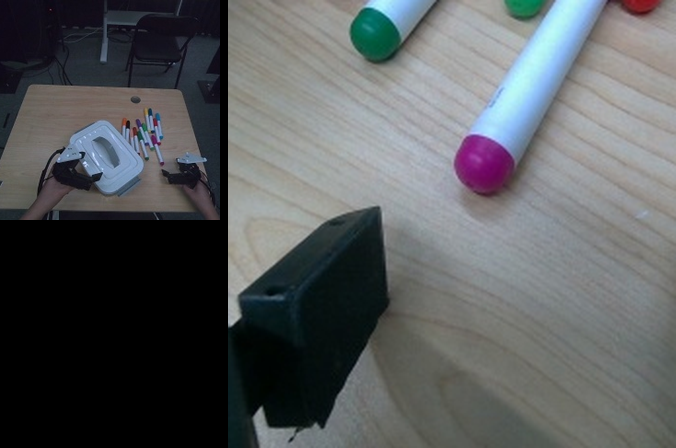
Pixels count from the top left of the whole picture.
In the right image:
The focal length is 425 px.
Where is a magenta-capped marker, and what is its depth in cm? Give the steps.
Location: (526, 88)
Edges: (511, 68), (556, 92)
Apparent span = √((556 − 511)² + (92 − 68)²) = 51 px
Real span ≈ 1.4 cm
Depth = focal length × real span / apparent span = 425 × 1.4 / 51 = 11.7 cm
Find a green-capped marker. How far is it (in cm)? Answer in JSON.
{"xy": [392, 16], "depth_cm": 13.1}
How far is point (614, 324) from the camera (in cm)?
10.0
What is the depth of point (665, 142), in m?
0.123
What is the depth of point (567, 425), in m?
0.090
